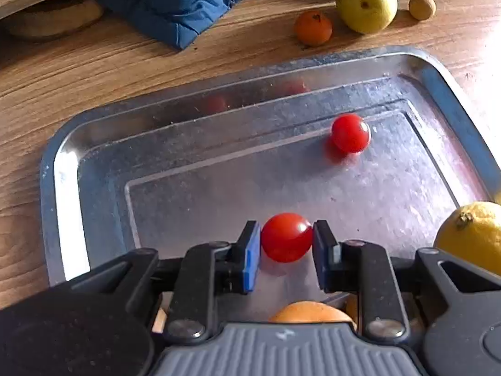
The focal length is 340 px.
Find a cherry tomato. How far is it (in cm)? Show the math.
Location: (285, 237)
Endpoints: (286, 212), (286, 263)
Span in pixels = 263 - 212 = 51 px
True span ≈ 2.4 cm
Depth = focal length * true span / span in pixels = 340 * 2.4 / 51 = 16.0 cm
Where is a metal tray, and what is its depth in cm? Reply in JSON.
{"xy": [52, 177], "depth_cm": 16.9}
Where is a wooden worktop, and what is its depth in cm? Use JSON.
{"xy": [30, 85], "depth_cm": 21.7}
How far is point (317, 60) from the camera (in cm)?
23.6
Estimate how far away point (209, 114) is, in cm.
21.8
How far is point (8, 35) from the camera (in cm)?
23.7
